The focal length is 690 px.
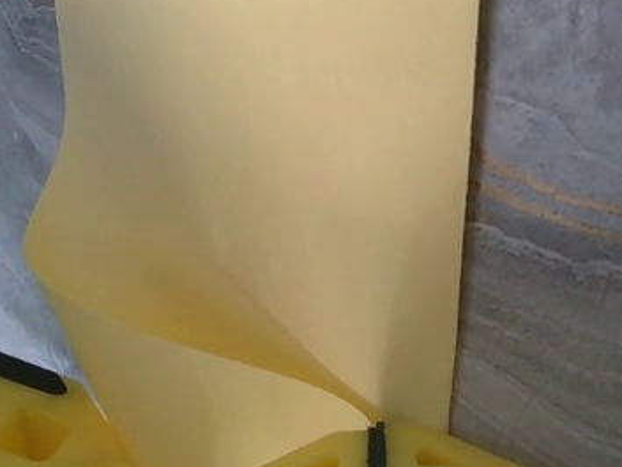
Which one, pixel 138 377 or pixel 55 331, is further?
pixel 55 331

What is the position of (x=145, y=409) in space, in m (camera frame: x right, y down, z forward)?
(-0.031, 0.033, 0.135)

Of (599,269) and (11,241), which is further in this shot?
(11,241)

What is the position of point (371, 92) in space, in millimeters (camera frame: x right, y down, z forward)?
(7, -17, 82)

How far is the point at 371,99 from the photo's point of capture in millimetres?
82

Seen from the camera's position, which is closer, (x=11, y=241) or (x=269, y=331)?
(x=269, y=331)

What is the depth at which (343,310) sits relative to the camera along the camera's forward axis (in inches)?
3.77

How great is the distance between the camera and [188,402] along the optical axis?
12.8 cm

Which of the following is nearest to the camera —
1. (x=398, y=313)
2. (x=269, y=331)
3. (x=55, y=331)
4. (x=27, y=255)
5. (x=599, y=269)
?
(x=599, y=269)

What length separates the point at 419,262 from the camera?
0.275ft

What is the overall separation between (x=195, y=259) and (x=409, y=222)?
0.157 feet

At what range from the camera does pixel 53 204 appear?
0.485 feet

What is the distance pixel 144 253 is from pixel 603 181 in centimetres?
8.9

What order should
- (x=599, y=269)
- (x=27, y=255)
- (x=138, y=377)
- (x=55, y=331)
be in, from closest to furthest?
(x=599, y=269)
(x=138, y=377)
(x=27, y=255)
(x=55, y=331)

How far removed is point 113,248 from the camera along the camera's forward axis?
13.7 cm

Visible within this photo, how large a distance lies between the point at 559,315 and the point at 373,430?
0.096 feet

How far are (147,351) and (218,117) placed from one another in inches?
2.06

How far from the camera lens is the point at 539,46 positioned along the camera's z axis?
0.214 ft

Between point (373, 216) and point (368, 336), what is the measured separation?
0.057 feet

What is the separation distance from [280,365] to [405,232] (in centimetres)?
3.6

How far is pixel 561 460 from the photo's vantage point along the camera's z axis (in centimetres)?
7.7

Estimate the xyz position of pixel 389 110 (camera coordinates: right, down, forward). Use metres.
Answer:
(0.009, -0.014, 0.080)

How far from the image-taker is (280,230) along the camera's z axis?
0.330 feet
